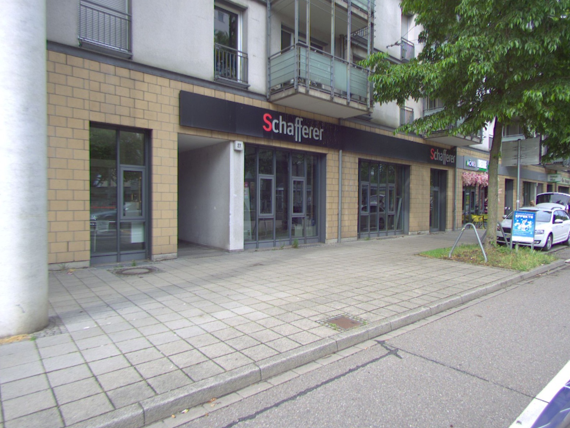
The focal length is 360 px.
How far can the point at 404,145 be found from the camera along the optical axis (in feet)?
48.0

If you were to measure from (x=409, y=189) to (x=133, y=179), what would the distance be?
36.8ft

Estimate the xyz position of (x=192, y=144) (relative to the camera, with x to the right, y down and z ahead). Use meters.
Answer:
(-2.76, -1.98, 10.60)

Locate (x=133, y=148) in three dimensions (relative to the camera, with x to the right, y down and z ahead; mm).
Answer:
(-4271, -1781, 10073)

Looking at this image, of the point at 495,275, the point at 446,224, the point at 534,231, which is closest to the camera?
the point at 495,275

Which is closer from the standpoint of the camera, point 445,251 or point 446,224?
point 445,251

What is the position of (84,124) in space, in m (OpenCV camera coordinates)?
(-4.11, -1.76, 7.33)

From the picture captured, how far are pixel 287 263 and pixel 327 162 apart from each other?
4.93m

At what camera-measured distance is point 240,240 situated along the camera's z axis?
393 inches

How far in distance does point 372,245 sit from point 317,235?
1.86m

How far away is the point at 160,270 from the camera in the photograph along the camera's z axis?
7.21 meters

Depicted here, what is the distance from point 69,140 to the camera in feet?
23.6

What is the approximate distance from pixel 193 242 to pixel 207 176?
2163 mm

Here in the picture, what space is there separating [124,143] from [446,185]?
14715 millimetres

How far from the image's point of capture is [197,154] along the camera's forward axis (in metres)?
11.2

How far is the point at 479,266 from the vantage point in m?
8.18

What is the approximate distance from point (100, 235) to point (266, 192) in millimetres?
12099

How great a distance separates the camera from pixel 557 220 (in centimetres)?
1273

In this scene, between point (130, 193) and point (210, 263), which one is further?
point (130, 193)

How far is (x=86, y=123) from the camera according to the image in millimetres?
7399

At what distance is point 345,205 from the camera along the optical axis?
12.6 meters

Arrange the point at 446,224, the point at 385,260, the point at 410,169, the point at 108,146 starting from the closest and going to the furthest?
the point at 385,260 → the point at 108,146 → the point at 410,169 → the point at 446,224

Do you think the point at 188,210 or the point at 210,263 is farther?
the point at 188,210
